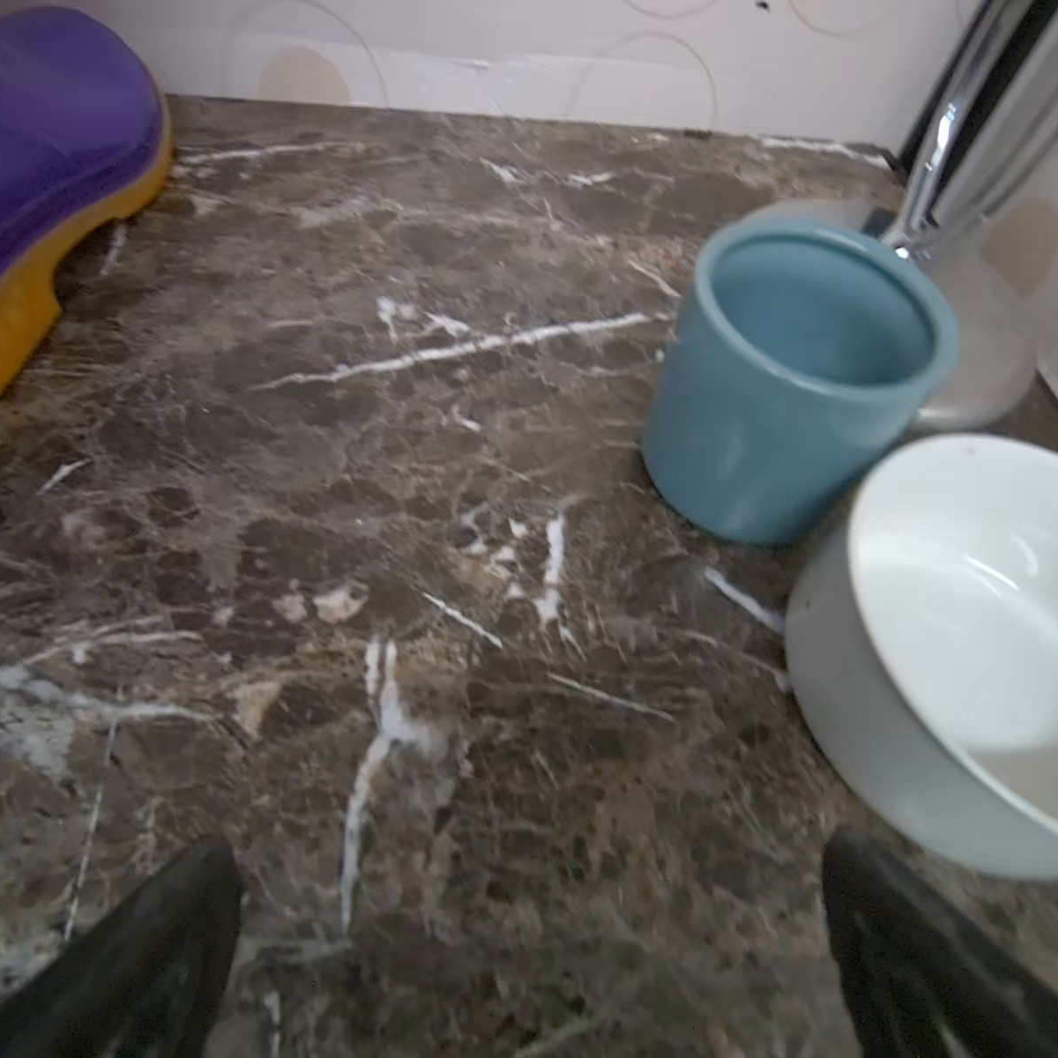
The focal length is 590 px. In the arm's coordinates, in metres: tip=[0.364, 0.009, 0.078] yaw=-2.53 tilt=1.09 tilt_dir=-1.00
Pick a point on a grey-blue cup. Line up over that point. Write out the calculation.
Grey-blue cup: pixel (815, 346)
Where the gripper would land: (508, 907)
Error right in the image ≈ 0.100 m
Error up in the image ≈ 0.156 m
Image right, in the arm's axes = (cos(yaw), sin(yaw)) = (cos(-2.53), sin(-2.53)) = (-0.819, -0.574)
Image up, in the arm's axes = (-sin(yaw), cos(yaw)) = (0.574, -0.819)
Move = error right * image right + error up * image up = 0.100 * (-0.819, -0.574) + 0.156 * (0.574, -0.819) = (0.008, -0.185) m
Target = tip + move = (0.364, 0.009) + (0.008, -0.185) = (0.372, -0.176) m
Length of the move = sqrt(0.008^2 + (-0.185)^2) = 0.185 m
Lined up before the move (within 0.02 m)? 0.185 >= 0.02, so no
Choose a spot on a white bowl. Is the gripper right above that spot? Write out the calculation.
White bowl: pixel (1051, 696)
Where the gripper would land: (508, 907)
Error right in the image ≈ 0.166 m
Error up in the image ≈ 0.055 m
Image right, in the arm's axes = (cos(yaw), sin(yaw)) = (cos(-2.53), sin(-2.53)) = (-0.819, -0.574)
Image up, in the arm's axes = (-sin(yaw), cos(yaw)) = (0.574, -0.819)
Move = error right * image right + error up * image up = 0.166 * (-0.819, -0.574) + 0.055 * (0.574, -0.819) = (-0.104, -0.140) m
Target = tip + move = (0.364, 0.009) + (-0.104, -0.140) = (0.260, -0.131) m
Length of the move = sqrt((-0.104)^2 + (-0.140)^2) = 0.174 m
Lined up (within 0.02 m)? 0.174 >= 0.02, so no
